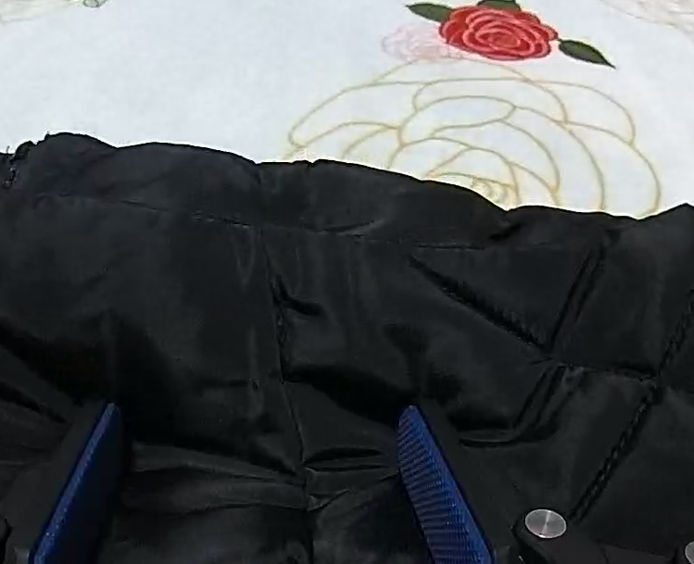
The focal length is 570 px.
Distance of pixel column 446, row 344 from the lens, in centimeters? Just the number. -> 12.2
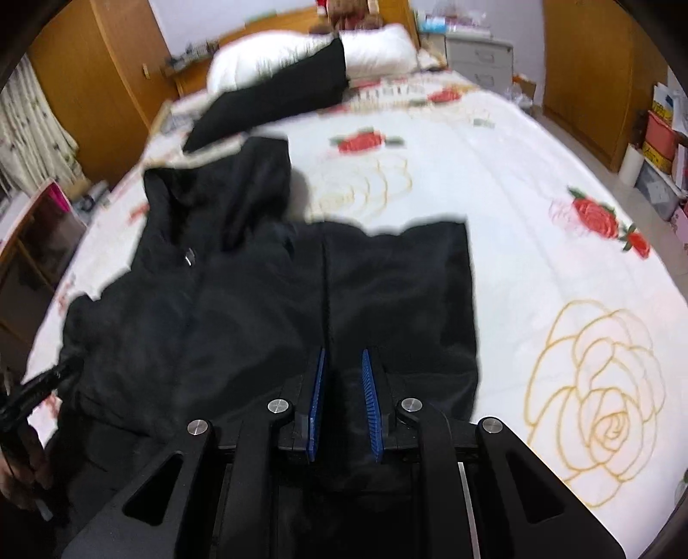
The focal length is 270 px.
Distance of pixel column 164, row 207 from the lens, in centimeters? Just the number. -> 30.2
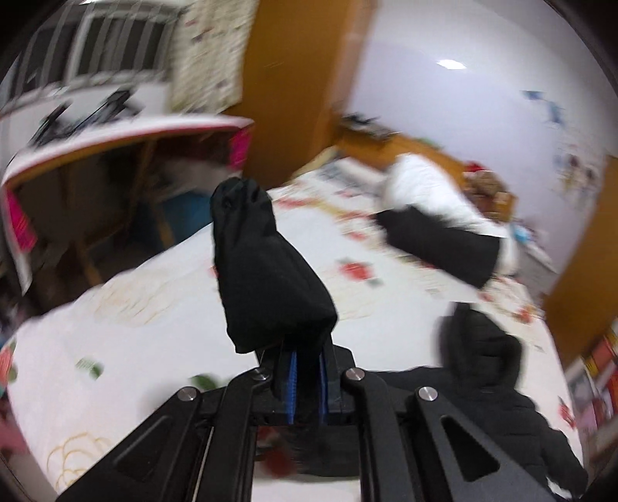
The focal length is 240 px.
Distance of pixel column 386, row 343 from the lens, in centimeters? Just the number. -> 42.9
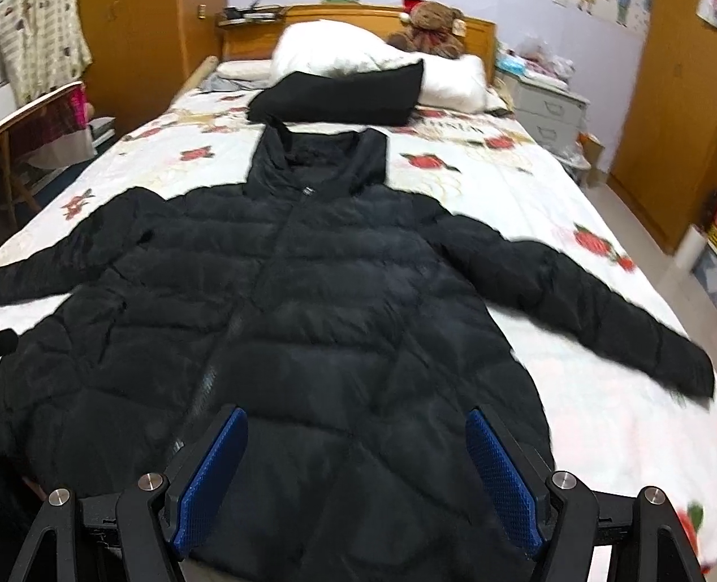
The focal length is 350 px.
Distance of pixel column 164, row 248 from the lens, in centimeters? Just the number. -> 39.4
